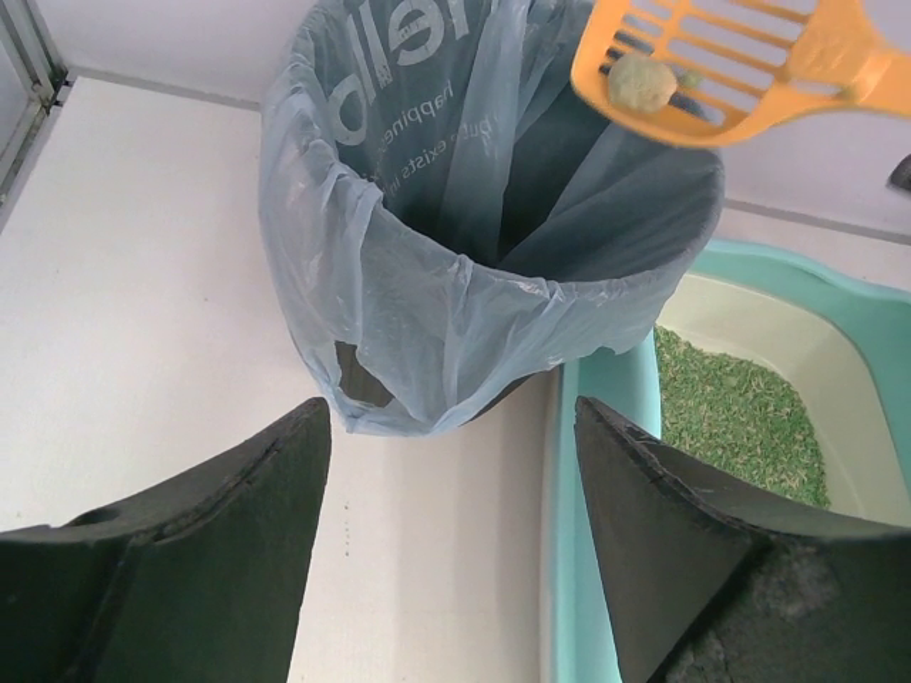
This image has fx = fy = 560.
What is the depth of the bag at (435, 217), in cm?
27.9
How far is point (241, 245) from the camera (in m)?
0.522
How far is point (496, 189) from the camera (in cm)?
41.8
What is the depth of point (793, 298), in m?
0.513
